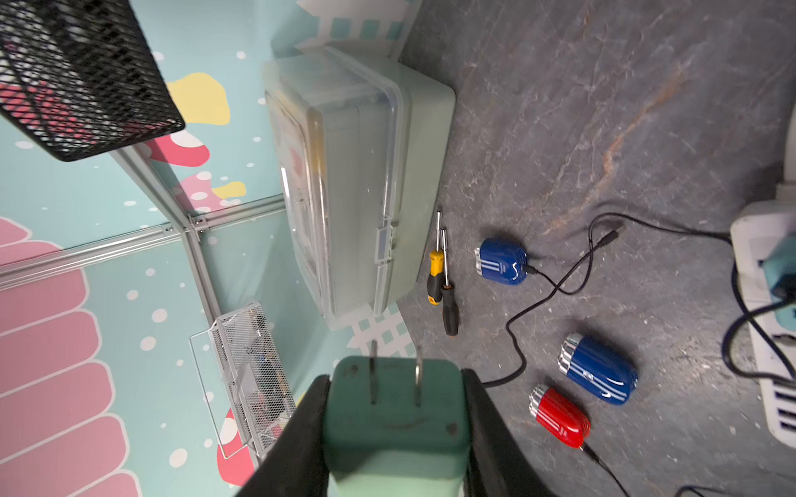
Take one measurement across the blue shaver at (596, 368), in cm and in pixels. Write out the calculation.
Real size ≈ 5.0 cm
Edges: (584, 388), (609, 349)
Size in pixels = sqrt((609 - 584)^2 + (388 - 349)^2) = 46 px
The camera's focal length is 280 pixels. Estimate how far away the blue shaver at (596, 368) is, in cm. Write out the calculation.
Depth = focal length * real size / size in pixels = 280 * 5.0 / 46 = 30.4 cm
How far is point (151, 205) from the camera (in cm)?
60.2
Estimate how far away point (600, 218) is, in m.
0.28
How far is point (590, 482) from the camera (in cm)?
39.2
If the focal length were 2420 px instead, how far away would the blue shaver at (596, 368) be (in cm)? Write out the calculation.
Depth = focal length * real size / size in pixels = 2420 * 5.0 / 46 = 263.0 cm
